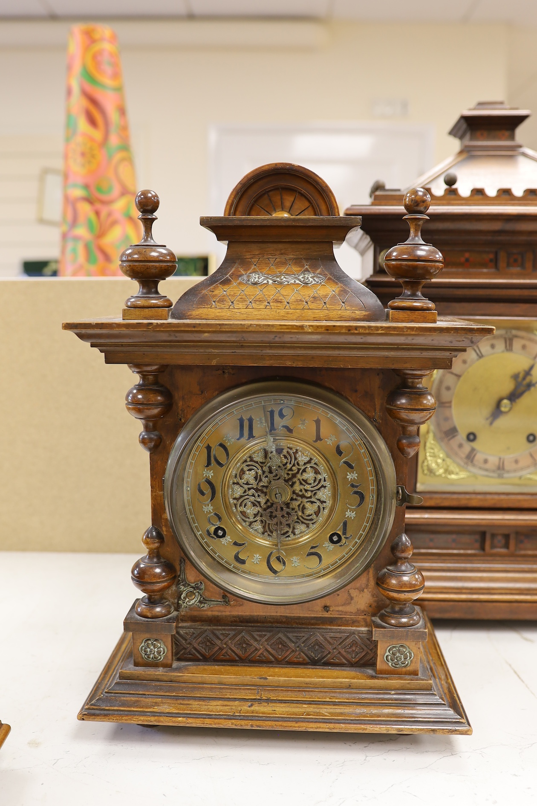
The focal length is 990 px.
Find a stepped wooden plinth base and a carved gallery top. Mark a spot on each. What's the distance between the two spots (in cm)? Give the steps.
Stepped wooden plinth base: pixel (281, 696), depth ≈ 70.4 cm
Carved gallery top: pixel (277, 288), depth ≈ 70.9 cm
Gap across the image ≈ 29.1 cm
Depth gap = 70.9 − 70.4 = 0.5 cm
Total distance = √(gap across the image² + depth gap²) = √(29.1² + 0.5²) = 29.1 cm
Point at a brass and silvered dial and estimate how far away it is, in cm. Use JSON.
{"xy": [280, 491], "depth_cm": 71.9}
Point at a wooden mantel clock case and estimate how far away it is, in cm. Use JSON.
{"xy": [281, 475], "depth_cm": 72.1}
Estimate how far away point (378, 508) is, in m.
0.722
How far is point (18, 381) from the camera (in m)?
1.035
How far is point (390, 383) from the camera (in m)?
0.722
